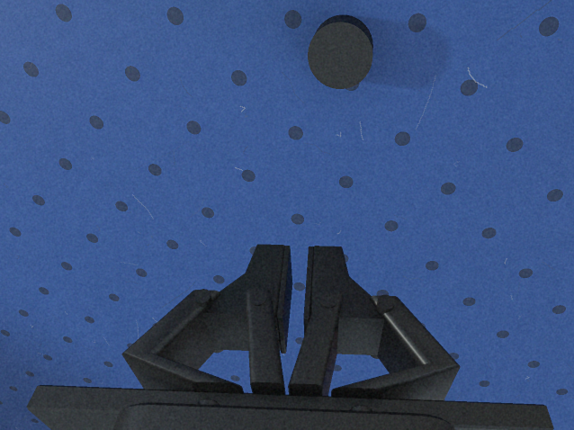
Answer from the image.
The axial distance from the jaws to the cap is 0.096 metres.
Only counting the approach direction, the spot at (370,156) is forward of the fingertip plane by 0.102 metres.
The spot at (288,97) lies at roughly 0.221 metres from the camera.
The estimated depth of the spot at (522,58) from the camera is 0.197 metres.
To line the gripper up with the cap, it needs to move 0.012 metres right.
